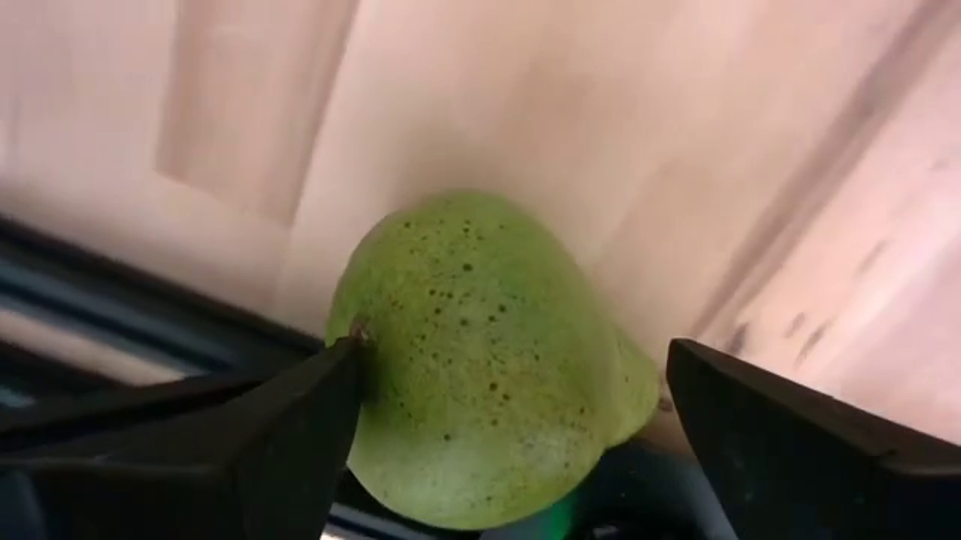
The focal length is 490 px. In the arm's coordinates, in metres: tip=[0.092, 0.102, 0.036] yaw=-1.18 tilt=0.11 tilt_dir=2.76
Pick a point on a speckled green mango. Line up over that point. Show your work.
Speckled green mango: at (481, 360)
Going straight down, the gripper lands at: (522, 354)
Offset right in the picture ≈ -0.008 m
Offset up in the picture ≈ 0.006 m
Picture right, in the arm's axes = (cos(yaw), sin(yaw)) = (cos(-1.18), sin(-1.18)) = (0.381, -0.925)
Picture up, in the arm's axes = (-sin(yaw), cos(yaw)) = (0.925, 0.381)
Move = offset right × picture right + offset up × picture up = -0.008 × (0.381, -0.925) + 0.006 × (0.925, 0.381) = (0.003, 0.010) m
New position = tip + move = (0.092, 0.102) + (0.003, 0.010) = (0.095, 0.112) m
Length of the move = √(0.003² + 0.010²) = 0.010 m
Lined up before moving (within 0.02 m)? 0.010 < 0.02, so yes
